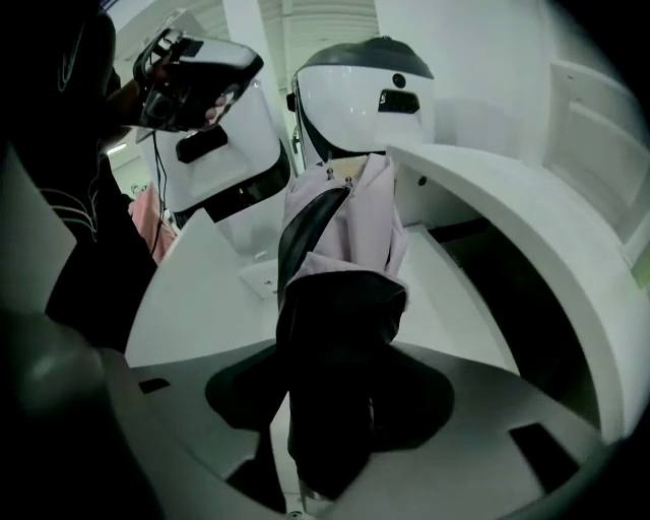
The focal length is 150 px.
**please estimate depth for the umbrella at (345, 235)**
approximately 7.1 cm

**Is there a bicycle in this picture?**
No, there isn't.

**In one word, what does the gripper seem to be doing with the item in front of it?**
Gripping

**Tell me the distance from the viewpoint to point (267, 192).**
approximately 47.6 cm

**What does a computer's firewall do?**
Filters network traffic

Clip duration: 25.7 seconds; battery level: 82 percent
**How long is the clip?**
The clip is 25.7 seconds long.

**Which sits closer to the camera, point (231, 180) or point (308, 261), in this frame?**
point (308, 261)

**How far from point (427, 218) is the umbrella at (345, 235)?**
approximately 26.1 cm

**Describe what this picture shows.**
A wide, dark-edged view shows a bundle of pale lavender fabric at a gripper's black fingers, with white rounded machines and a person in dark clothing behind it.

